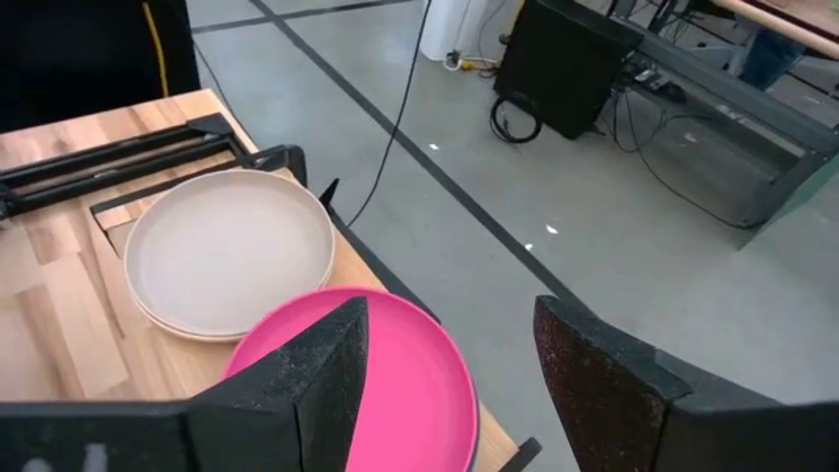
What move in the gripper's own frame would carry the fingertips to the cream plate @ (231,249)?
The gripper should go 0.205 m left, 0.110 m down and 0.311 m forward.
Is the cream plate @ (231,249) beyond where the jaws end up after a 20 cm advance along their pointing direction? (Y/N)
Y
